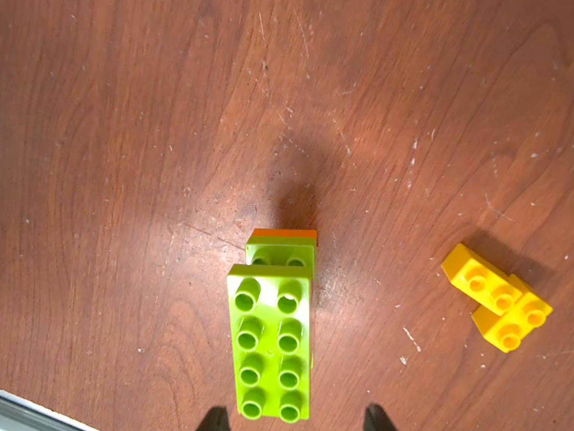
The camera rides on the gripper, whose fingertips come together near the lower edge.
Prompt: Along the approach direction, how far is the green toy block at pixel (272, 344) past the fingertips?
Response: Ignoring sideways offset, the green toy block at pixel (272, 344) is ahead of the fingertips along the gripper's axis by 43 mm.

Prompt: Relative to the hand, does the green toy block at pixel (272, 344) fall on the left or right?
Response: With respect to the fingers, the green toy block at pixel (272, 344) is located on the left.

